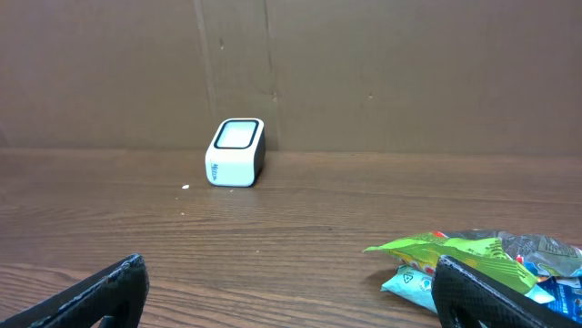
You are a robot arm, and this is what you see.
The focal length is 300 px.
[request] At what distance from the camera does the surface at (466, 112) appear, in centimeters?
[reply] 55.9 centimeters
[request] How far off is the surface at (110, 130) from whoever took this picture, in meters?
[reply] 0.743 meters
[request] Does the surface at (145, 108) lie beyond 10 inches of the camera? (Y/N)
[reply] Y
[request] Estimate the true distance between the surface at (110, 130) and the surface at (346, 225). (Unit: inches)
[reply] 25.6 inches
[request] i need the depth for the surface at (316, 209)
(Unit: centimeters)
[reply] 44.6 centimeters
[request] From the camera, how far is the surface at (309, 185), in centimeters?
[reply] 51.1 centimeters
